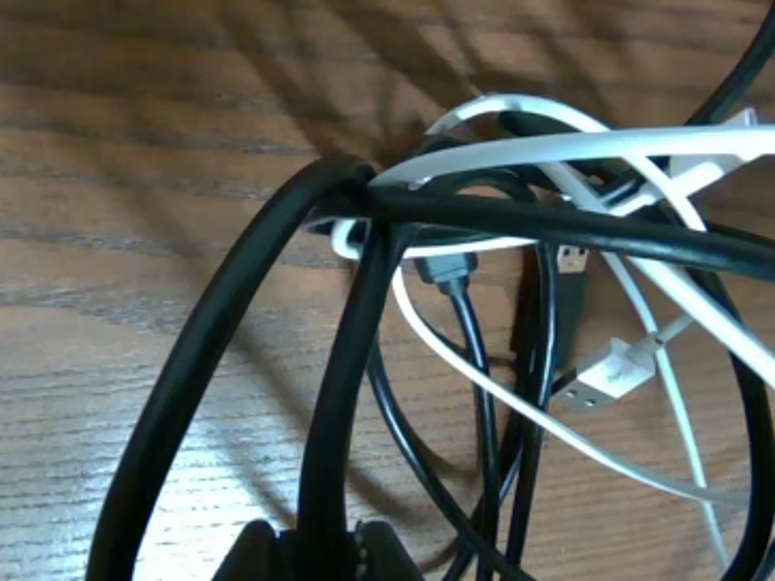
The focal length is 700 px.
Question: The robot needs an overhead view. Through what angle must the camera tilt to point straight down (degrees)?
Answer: 23

